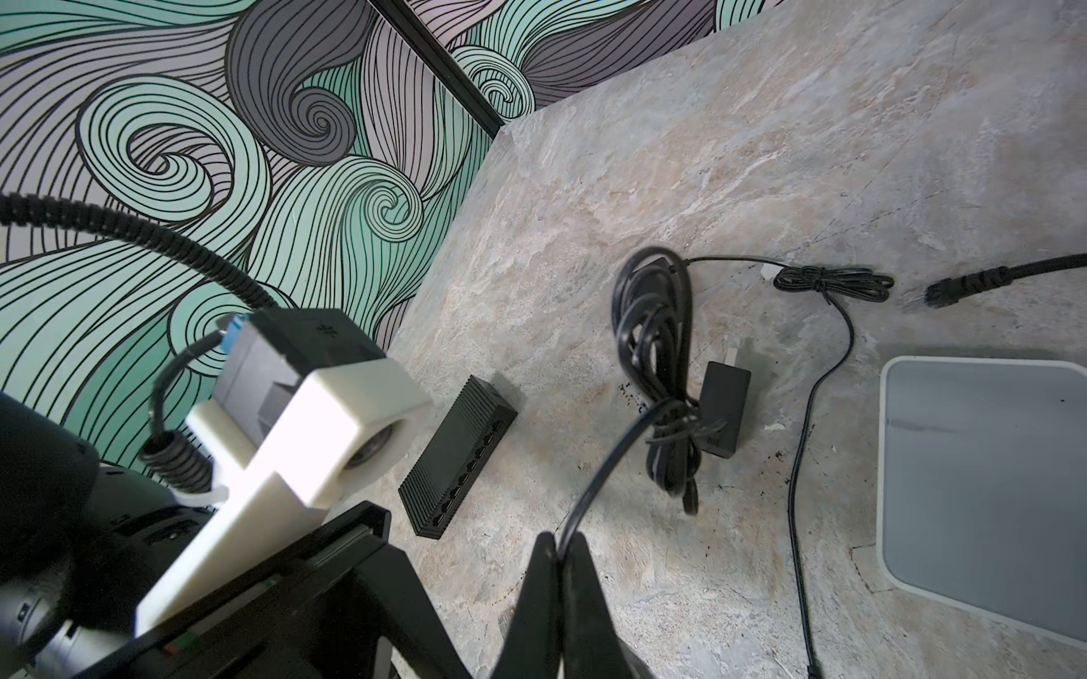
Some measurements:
The span of the black ribbed switch @ (470, 432) along its longest direction is 147 millimetres.
The black ribbed switch @ (470, 432) has a depth from the camera of 379 millimetres.
The distance separating the black ribbed switch @ (470, 432) and the black adapter @ (726, 380) is roughly 242 millimetres.
Relative to the camera, the black adapter @ (726, 380) sits at a depth of 261 millimetres.
